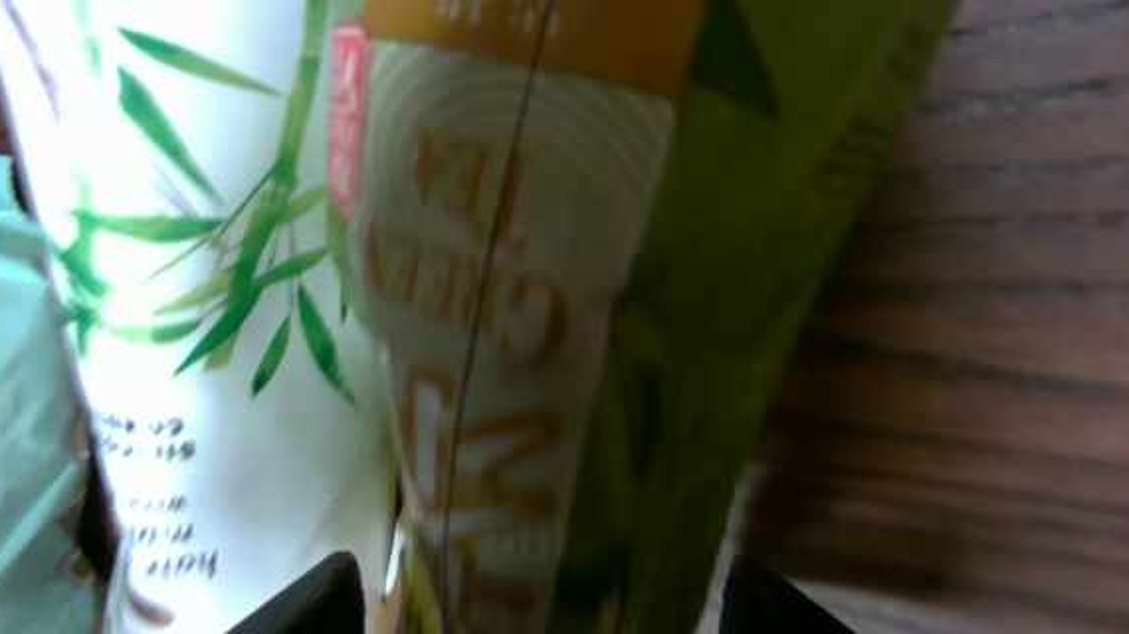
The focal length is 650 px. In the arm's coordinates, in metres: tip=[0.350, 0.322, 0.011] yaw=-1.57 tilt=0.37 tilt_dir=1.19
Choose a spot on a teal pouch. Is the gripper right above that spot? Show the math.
Teal pouch: pixel (0, 581)
Where the gripper would land: (575, 524)
Offset right in the image ≈ -0.119 m
Offset up in the image ≈ -0.026 m
Image right, in the arm's axes = (cos(yaw), sin(yaw)) = (cos(-1.57), sin(-1.57)) = (0.001, -1.000)
Image up, in the arm's axes = (-sin(yaw), cos(yaw)) = (1.000, 0.001)
Move = offset right × image right + offset up × image up = -0.119 × (0.001, -1.000) + (-0.026) × (1.000, 0.001) = (-0.026, 0.119) m
New position = tip + move = (0.350, 0.322) + (-0.026, 0.119) = (0.324, 0.441) m
Distance to move = √((-0.026)² + 0.119²) = 0.122 m
Lined up (within 0.02 m)? 0.122 ≥ 0.02, so no
